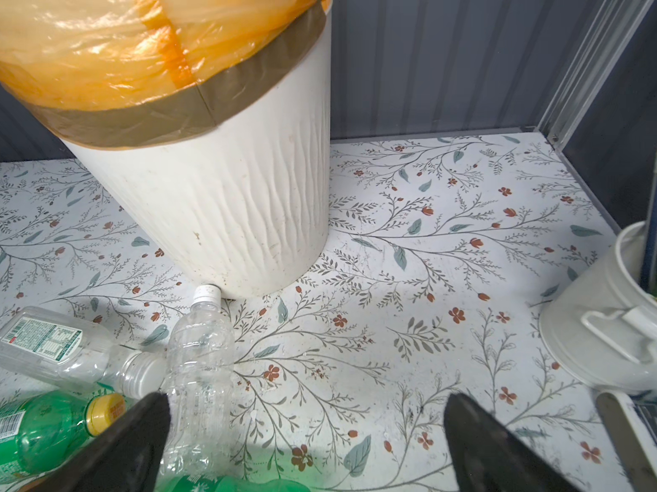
Measured from the camera, the green bottle located at (0, 446) is 0.228m away.
Seen from the wrist camera, the green bottle located at (0, 446) is offset from the fingertips by 0.246m left.
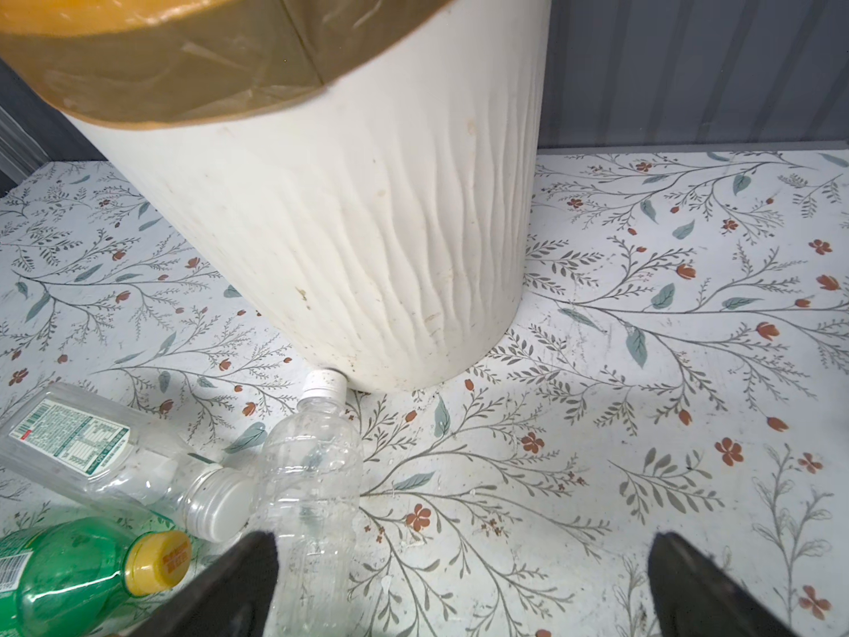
Measured from the camera, the green bottle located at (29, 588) is 0.202m away.
Seen from the wrist camera, the green bottle is offset from the fingertips by 0.227m left.
